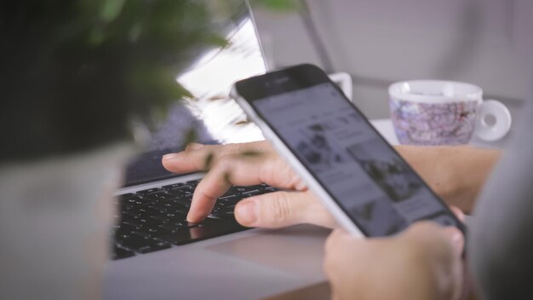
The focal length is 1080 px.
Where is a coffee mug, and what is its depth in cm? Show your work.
Pixel: (444, 113)
Edge pixels: (390, 106), (510, 120)
Apparent size = sqrt((510 - 390)**2 + (120 - 106)**2) = 121 px
Actual size ~ 11.3 cm
Distance = focal length * actual size / apparent size = 1080 * 11.3 / 121 = 100.9 cm
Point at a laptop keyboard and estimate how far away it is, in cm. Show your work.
Pixel: (169, 218)
Edge pixels: (113, 230), (275, 189)
Apparent size = sqrt((275 - 113)**2 + (230 - 189)**2) = 167 px
Actual size ~ 12.7 cm
Distance = focal length * actual size / apparent size = 1080 * 12.7 / 167 = 82.1 cm
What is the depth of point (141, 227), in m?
0.81
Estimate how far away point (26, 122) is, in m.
0.54
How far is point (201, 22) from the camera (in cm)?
55.3
